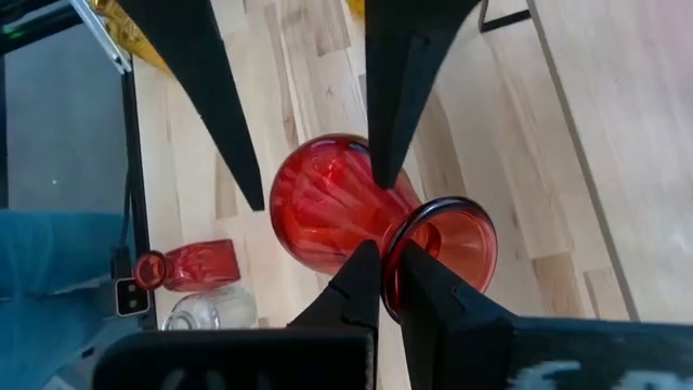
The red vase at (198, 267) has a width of 5 cm.
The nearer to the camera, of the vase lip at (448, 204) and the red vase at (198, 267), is the vase lip.
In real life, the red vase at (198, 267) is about 11 cm long.
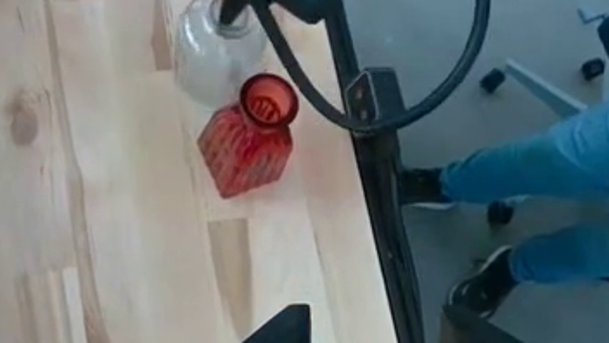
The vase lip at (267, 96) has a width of 4 cm.
